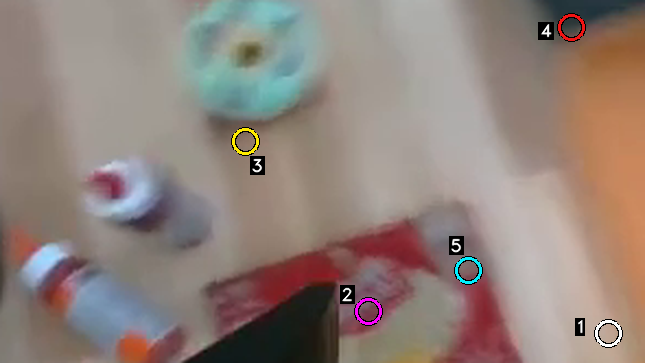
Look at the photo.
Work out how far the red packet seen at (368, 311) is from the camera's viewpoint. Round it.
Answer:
0.41m
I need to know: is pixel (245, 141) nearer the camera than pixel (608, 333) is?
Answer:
no
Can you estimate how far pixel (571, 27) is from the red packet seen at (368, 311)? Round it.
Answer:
0.22m
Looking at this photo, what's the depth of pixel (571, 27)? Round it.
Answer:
0.45m
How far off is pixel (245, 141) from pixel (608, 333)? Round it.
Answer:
0.25m
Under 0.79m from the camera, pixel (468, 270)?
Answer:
yes
